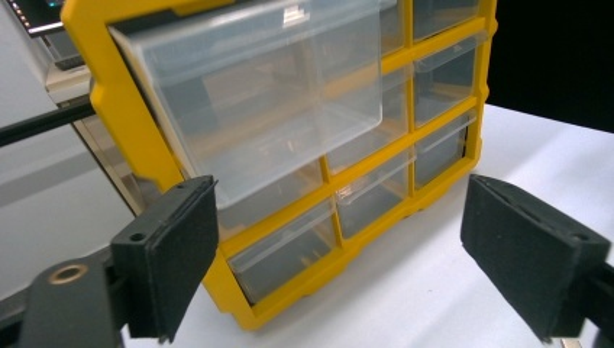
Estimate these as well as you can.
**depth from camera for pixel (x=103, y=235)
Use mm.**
1295 millimeters

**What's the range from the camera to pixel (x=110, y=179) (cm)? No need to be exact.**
123 centimeters

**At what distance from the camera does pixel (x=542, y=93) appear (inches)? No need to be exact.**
38 inches

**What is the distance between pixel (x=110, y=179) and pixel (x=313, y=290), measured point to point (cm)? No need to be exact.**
118 centimeters

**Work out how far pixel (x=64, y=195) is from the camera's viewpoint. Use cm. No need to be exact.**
116 centimeters

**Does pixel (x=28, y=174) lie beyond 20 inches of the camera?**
yes

